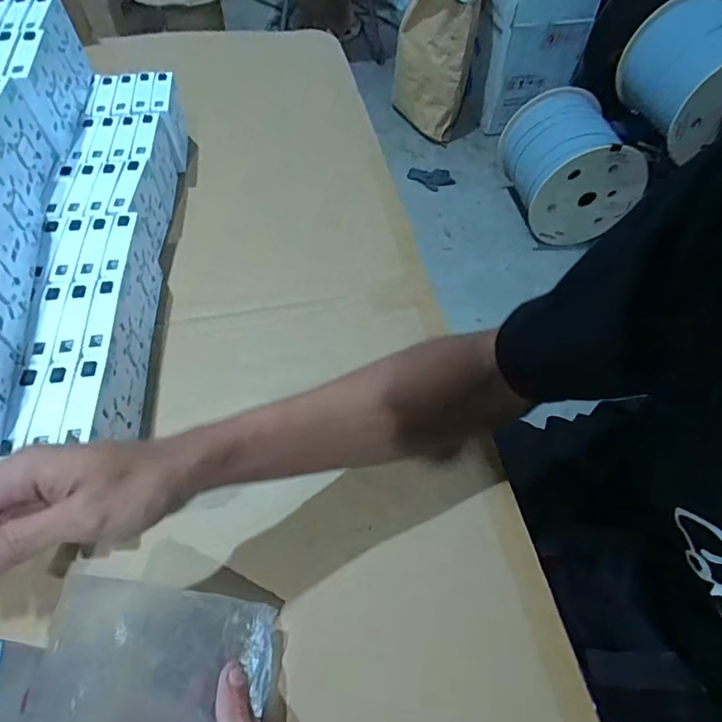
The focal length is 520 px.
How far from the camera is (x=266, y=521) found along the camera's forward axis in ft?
1.371

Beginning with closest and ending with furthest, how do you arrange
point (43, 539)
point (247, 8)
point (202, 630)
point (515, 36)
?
point (43, 539)
point (202, 630)
point (515, 36)
point (247, 8)

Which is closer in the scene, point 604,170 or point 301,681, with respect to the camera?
point 301,681

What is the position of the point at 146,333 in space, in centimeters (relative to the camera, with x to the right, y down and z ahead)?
(-20.7, -2.6, 50.6)

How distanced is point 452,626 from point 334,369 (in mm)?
247

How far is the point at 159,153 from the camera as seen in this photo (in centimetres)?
58.9

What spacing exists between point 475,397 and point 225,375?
0.828ft

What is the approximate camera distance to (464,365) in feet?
1.264

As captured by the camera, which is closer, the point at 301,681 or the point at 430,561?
the point at 301,681

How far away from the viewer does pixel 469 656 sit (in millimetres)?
373

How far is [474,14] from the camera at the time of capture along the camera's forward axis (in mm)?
1736

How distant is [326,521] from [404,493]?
6.7cm

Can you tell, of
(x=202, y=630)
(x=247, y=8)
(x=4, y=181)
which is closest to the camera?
(x=202, y=630)

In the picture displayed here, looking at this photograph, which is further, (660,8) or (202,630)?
(660,8)

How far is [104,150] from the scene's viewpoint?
1.829 ft

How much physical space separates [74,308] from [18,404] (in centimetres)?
9.3

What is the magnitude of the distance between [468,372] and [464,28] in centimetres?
178.7

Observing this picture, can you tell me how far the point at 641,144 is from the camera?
70.76 inches

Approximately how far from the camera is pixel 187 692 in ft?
1.000

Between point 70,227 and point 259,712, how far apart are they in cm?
43.4

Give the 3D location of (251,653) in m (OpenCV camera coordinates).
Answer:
(-0.070, 0.186, 0.335)

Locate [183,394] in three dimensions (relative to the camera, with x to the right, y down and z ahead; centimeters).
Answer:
(-17.2, 3.2, 50.8)

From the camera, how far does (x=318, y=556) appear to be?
1.324ft
